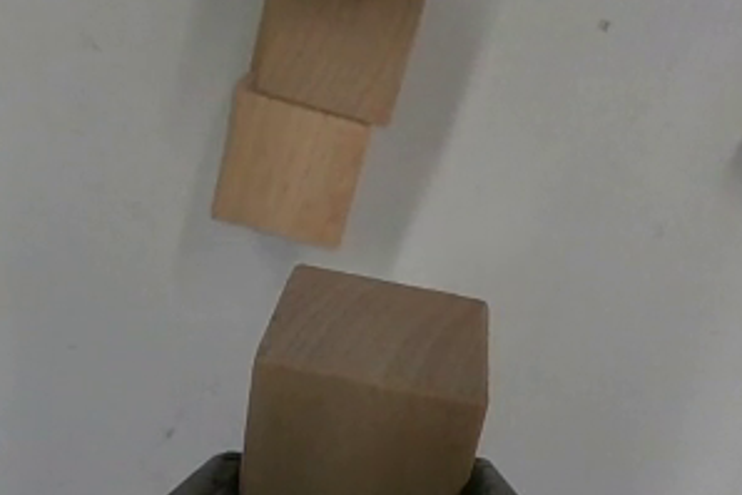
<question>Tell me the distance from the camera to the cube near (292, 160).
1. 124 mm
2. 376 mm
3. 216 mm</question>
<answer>3</answer>
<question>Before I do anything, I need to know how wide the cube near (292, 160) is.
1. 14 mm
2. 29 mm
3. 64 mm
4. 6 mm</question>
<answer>2</answer>
